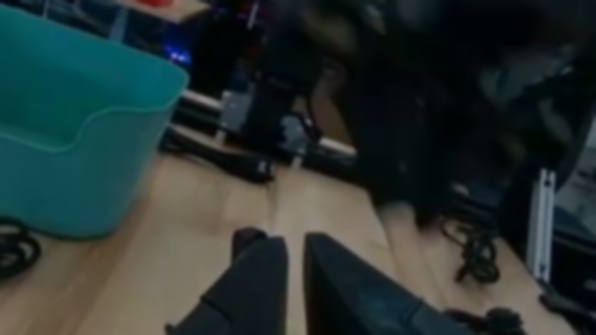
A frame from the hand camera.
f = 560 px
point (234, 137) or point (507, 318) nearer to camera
point (507, 318)
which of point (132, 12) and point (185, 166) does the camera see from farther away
point (132, 12)
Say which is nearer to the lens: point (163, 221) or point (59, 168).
point (59, 168)
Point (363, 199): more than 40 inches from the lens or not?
no
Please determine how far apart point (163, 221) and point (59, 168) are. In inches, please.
5.2
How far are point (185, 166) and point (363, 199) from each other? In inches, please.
9.7
